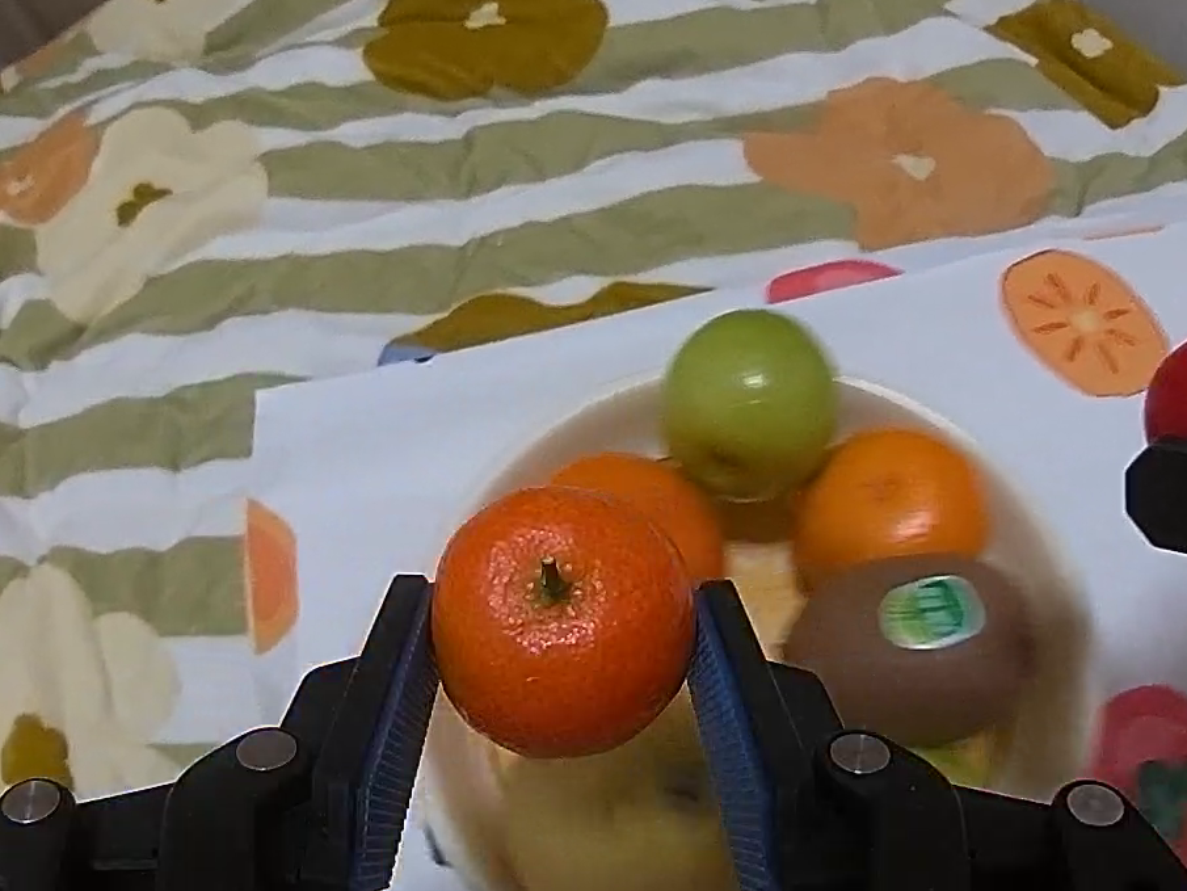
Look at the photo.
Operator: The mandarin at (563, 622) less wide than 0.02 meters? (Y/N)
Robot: N
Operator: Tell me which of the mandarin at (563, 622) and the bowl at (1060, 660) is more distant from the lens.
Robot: The bowl
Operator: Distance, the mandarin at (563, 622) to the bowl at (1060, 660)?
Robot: 0.18 meters
